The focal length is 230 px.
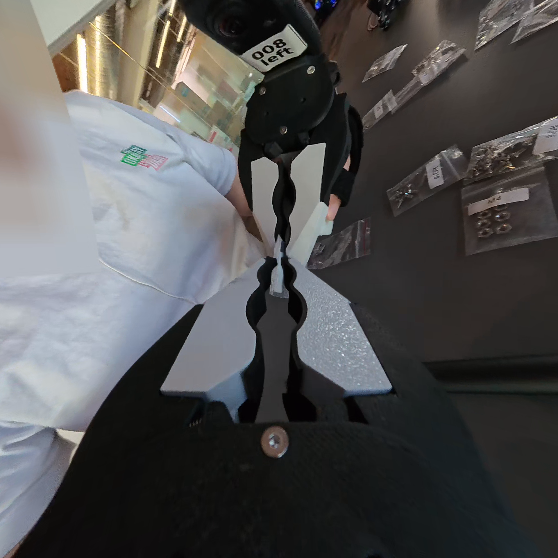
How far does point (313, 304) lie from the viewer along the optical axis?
0.095 meters

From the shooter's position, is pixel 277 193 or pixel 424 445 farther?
pixel 277 193

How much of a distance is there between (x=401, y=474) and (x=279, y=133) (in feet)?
0.641

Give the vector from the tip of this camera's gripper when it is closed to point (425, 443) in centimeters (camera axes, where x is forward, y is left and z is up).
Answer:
(-10.0, -3.5, -5.1)

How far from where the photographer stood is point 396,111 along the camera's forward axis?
0.288 meters

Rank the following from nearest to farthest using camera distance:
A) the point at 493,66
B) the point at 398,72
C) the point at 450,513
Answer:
the point at 450,513, the point at 493,66, the point at 398,72

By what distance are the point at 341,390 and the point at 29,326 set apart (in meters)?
0.279

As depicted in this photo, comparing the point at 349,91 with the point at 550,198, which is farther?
the point at 349,91

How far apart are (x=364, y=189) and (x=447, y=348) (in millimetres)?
191

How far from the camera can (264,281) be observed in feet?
0.416

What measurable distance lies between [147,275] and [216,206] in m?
0.138

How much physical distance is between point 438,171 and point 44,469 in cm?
44.6

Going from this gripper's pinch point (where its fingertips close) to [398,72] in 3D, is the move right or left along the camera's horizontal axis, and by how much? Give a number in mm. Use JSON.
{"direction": "right", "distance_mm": 167}

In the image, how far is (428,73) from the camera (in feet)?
0.879

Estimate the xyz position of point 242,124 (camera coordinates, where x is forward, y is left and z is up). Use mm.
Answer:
(3020, 470, 1996)

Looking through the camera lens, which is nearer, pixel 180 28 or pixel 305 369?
pixel 305 369

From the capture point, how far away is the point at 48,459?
0.217 metres

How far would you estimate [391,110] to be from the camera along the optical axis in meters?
0.295

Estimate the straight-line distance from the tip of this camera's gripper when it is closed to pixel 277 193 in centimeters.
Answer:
5.9

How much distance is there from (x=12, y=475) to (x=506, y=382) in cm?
35.2

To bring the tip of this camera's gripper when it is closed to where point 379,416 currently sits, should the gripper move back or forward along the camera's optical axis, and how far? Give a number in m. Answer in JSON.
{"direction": "back", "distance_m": 0.095}

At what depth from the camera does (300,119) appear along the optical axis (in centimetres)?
16.5

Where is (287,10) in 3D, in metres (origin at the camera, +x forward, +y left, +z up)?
(0.126, -0.005, 0.145)

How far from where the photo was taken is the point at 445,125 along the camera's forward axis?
219 mm

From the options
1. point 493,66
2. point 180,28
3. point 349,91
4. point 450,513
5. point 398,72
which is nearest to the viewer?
point 450,513

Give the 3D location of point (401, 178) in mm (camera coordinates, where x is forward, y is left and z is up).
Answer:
(230, -121, 99)

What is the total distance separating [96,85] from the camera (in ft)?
11.118
